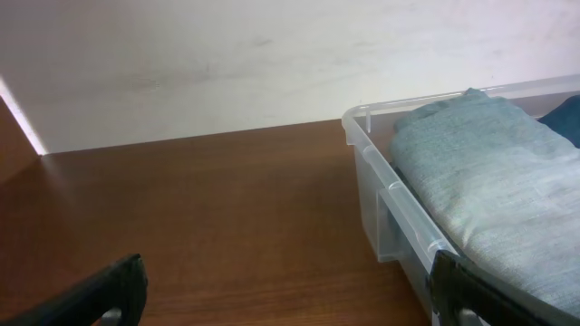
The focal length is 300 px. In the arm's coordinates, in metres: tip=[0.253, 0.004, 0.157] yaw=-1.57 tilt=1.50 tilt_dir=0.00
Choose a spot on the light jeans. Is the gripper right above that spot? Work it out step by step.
Light jeans: pixel (494, 177)
Where the gripper would land: below the image
Offset right in the image ≈ 0.140 m
Offset up in the image ≈ 0.108 m
Image right, in the arm's axes = (cos(yaw), sin(yaw)) = (cos(-1.57), sin(-1.57)) = (0.001, -1.000)
Image up, in the arm's axes = (-sin(yaw), cos(yaw)) = (1.000, 0.001)
Move = offset right × image right + offset up × image up = 0.140 × (0.001, -1.000) + 0.108 × (1.000, 0.001) = (0.108, -0.140) m
New position = tip + move = (0.253, 0.004) + (0.108, -0.140) = (0.361, -0.136) m
Distance to move = √(0.108² + (-0.140)²) = 0.177 m
Lined up (within 0.02 m)? 0.177 ≥ 0.02, so no
